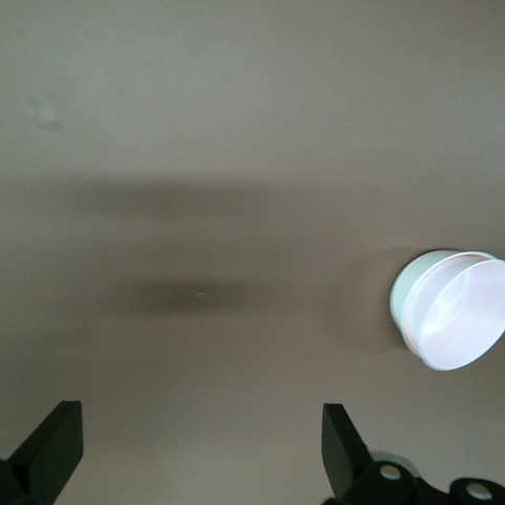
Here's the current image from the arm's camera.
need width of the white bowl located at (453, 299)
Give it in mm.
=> 120 millimetres
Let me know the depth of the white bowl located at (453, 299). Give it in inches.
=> 17.2 inches
